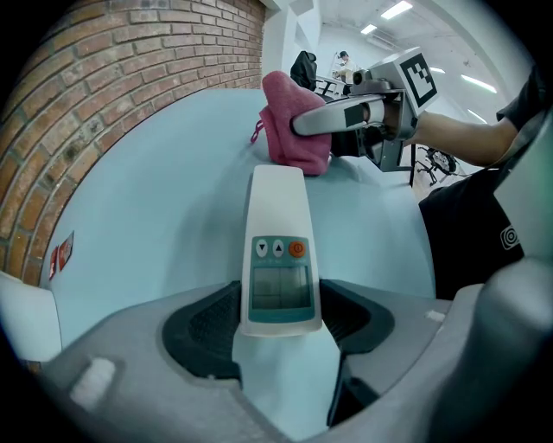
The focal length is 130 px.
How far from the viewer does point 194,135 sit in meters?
0.198

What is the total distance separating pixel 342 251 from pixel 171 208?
19.2 centimetres

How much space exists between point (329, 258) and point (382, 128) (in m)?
0.176

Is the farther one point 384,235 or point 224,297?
point 384,235

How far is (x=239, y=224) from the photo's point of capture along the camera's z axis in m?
0.124

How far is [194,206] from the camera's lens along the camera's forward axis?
12.8 centimetres

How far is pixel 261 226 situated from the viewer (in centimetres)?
10.9

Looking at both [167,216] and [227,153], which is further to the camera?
[227,153]

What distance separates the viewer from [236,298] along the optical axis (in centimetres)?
8.8

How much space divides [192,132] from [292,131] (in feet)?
0.698

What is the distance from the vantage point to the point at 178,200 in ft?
0.424

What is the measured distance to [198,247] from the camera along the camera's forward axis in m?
0.109

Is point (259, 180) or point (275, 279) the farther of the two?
point (259, 180)

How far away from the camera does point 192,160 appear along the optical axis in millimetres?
162

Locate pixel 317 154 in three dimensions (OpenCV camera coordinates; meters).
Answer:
(0.047, -0.078, 0.146)

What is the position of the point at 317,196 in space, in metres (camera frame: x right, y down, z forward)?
(0.046, -0.026, 0.152)

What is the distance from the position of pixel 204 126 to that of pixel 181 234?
0.239 m

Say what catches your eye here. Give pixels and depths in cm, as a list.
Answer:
- cloth (278, 104): 11.5 cm
